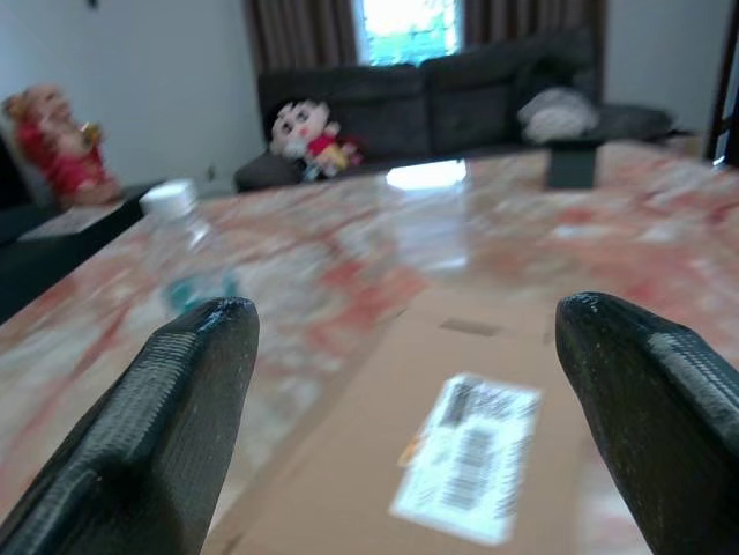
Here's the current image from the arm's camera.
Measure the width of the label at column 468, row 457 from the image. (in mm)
55 millimeters.
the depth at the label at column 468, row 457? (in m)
0.239 meters.
